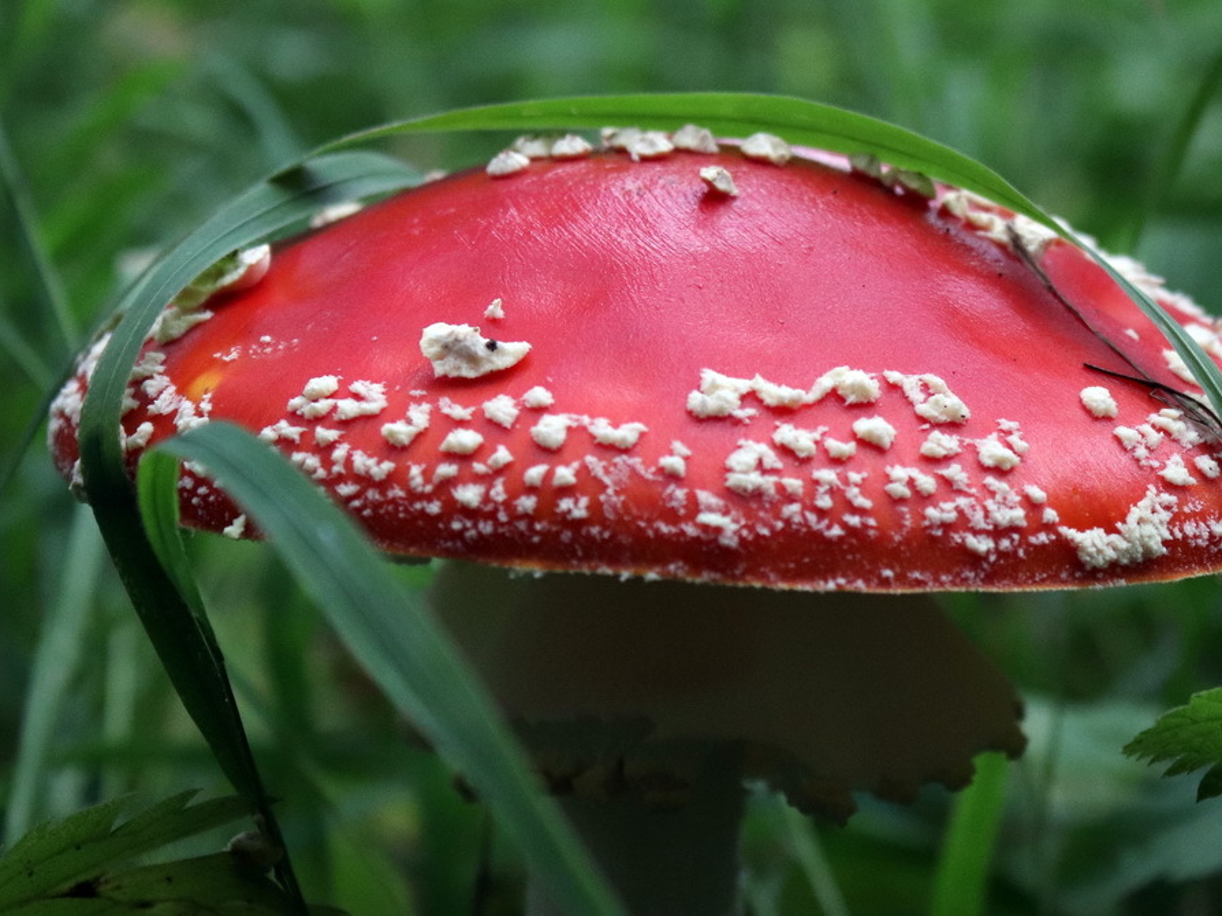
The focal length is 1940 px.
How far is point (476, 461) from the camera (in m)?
0.184
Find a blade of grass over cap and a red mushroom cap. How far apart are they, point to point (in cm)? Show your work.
Blade of grass over cap: pixel (730, 123), depth ≈ 21.8 cm
Red mushroom cap: pixel (733, 383), depth ≈ 18.8 cm
Offset across the image ≈ 3.0 cm
Depth offset = 21.8 - 18.8 = 3.0 cm
Total distance = √(offset across the image² + depth offset²) = √(3.0² + 3.0²) = 4.2 cm
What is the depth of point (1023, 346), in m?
0.201
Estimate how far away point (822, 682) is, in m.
0.225
